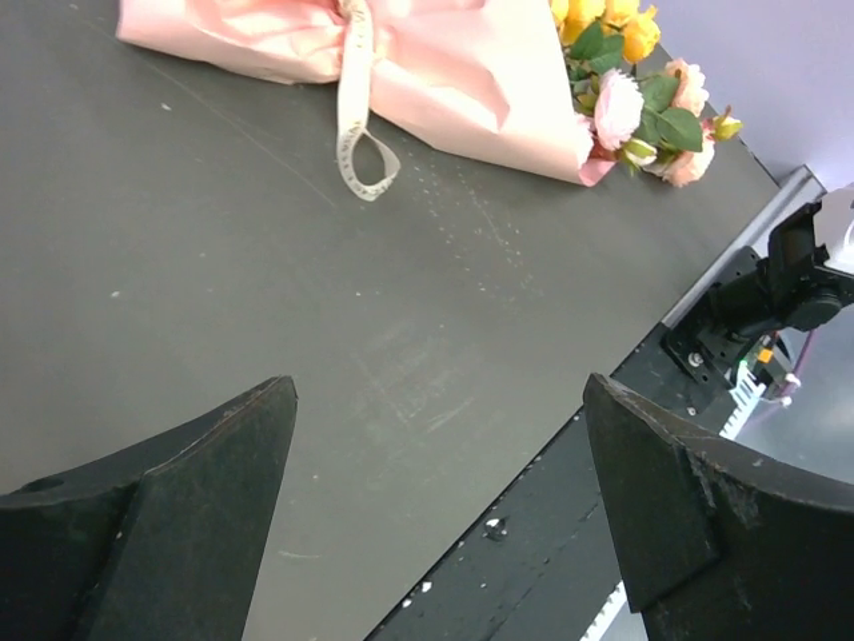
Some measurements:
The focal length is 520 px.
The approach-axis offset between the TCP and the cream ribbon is 35.4 cm.
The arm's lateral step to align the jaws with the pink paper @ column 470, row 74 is 2.5 cm right.
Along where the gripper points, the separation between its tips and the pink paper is 34.3 cm.
